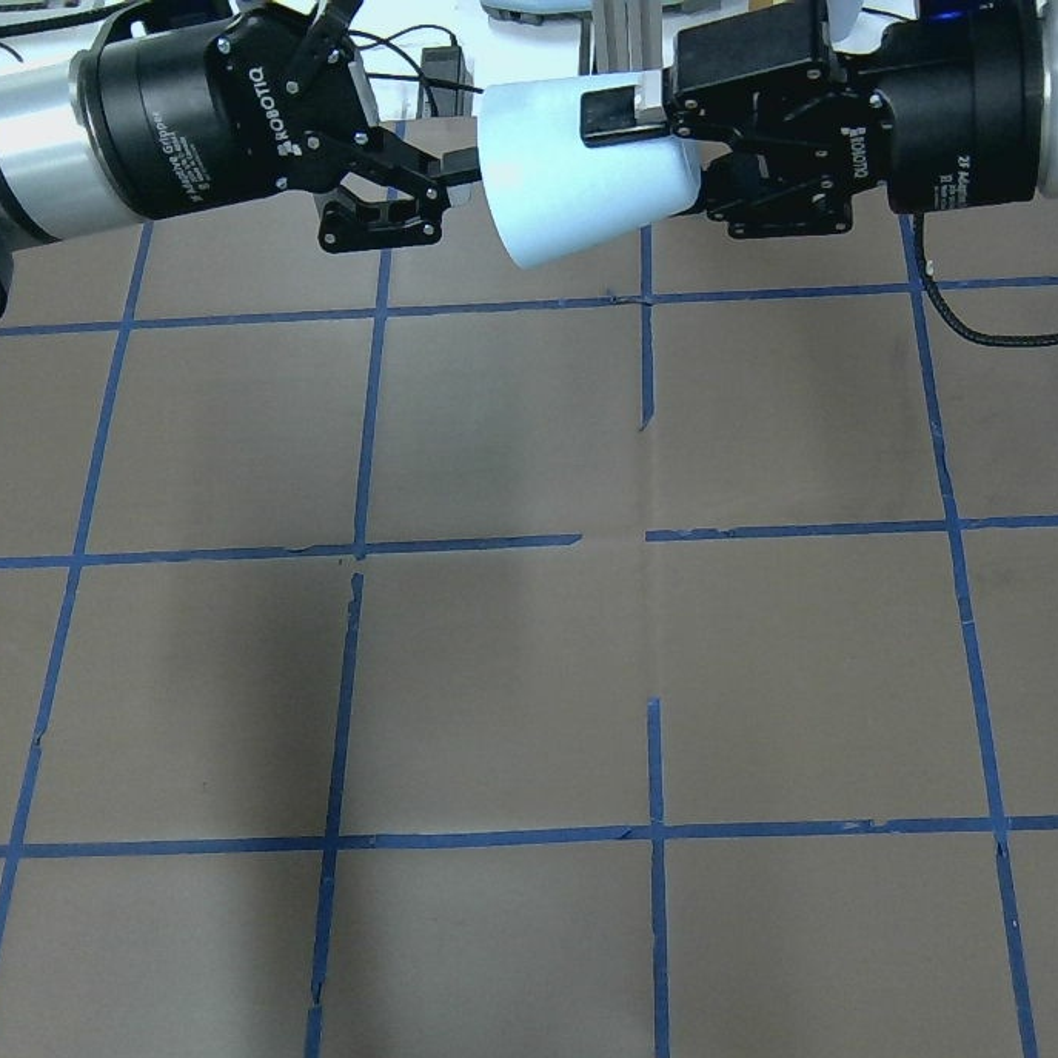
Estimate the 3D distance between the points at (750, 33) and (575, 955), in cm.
60.0
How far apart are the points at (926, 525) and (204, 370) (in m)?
0.66
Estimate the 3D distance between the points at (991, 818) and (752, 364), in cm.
42.5
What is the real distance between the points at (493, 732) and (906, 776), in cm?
31.2
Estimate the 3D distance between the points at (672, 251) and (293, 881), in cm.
63.1
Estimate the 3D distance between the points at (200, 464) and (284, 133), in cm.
52.2
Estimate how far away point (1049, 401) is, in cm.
91.4
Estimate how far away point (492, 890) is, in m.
0.78
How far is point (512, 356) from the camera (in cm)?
97.0
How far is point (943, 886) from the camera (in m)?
0.77
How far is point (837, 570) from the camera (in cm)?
86.6
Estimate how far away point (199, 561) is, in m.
0.90
